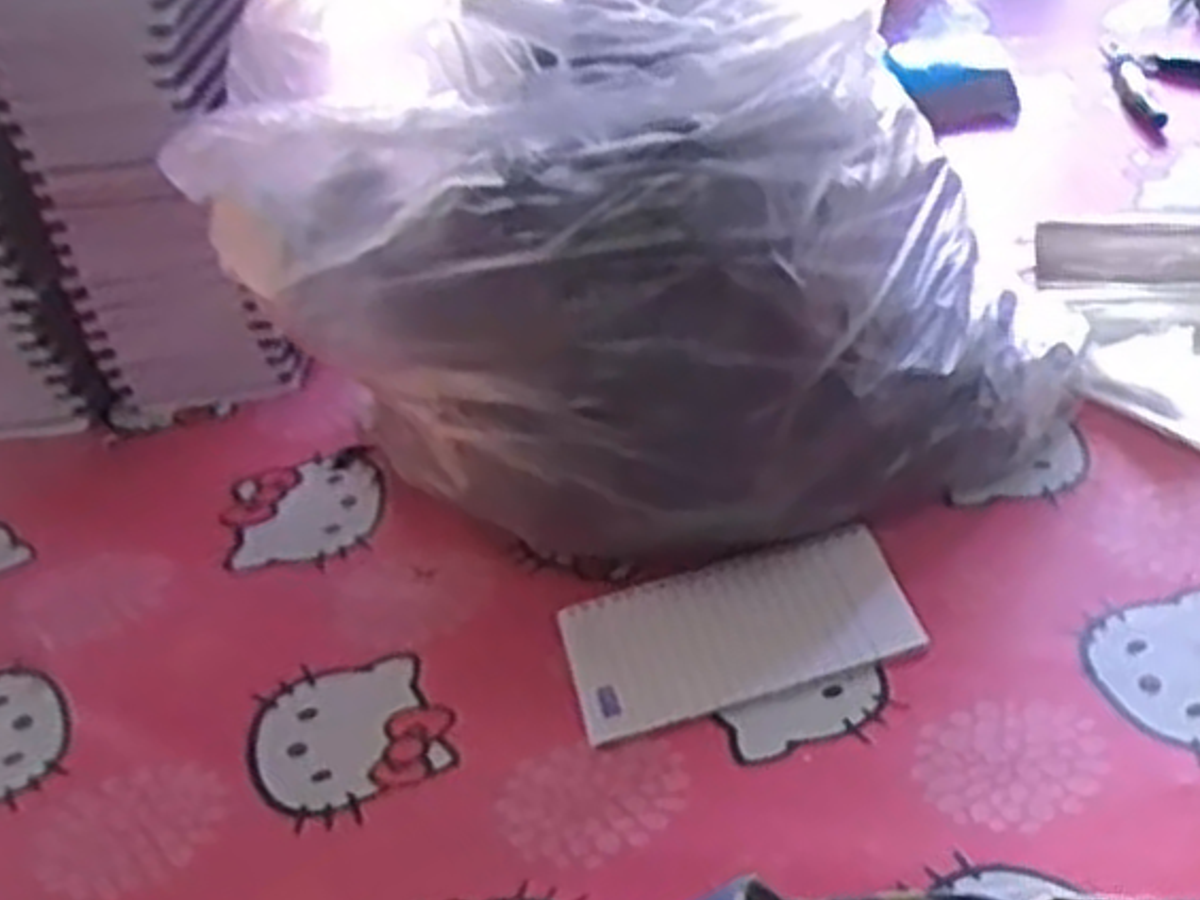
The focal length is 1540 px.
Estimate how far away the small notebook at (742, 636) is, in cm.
60.4
